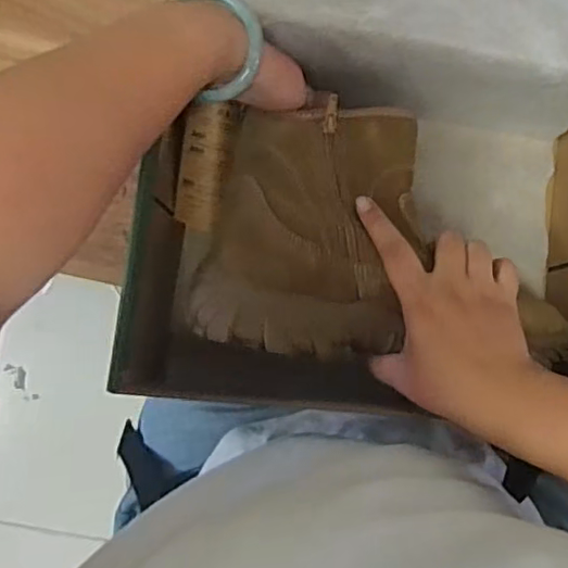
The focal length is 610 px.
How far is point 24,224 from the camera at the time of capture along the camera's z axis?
26.6 centimetres

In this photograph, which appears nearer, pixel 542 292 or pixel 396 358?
pixel 396 358

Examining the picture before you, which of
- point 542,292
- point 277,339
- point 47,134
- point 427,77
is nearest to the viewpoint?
point 47,134

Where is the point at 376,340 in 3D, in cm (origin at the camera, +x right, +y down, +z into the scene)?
(6.5, 3.7, 39.8)

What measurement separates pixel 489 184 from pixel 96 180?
0.34 m

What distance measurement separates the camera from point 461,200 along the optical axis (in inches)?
19.96

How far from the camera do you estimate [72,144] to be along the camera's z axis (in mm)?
282

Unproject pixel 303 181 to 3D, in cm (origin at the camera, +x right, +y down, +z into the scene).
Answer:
(1.8, -6.9, 40.9)

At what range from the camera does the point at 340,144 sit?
16.44 inches

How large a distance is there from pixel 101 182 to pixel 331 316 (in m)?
0.16

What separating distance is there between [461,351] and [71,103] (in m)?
0.23

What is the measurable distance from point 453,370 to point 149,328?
0.689ft

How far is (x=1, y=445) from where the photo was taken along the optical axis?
0.89 m

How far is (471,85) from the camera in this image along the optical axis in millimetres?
431

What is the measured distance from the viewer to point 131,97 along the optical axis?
30.4 cm

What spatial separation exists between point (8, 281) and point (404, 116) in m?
0.28

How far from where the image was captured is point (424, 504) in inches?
10.78

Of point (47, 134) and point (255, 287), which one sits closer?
point (47, 134)

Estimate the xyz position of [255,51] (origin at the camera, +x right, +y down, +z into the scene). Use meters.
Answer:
(-0.012, -0.140, 0.370)

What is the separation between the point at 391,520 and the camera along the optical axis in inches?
10.04

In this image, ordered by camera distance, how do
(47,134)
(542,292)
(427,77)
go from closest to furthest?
(47,134), (427,77), (542,292)

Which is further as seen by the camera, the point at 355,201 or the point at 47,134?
the point at 355,201

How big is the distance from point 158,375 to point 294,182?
0.545 feet
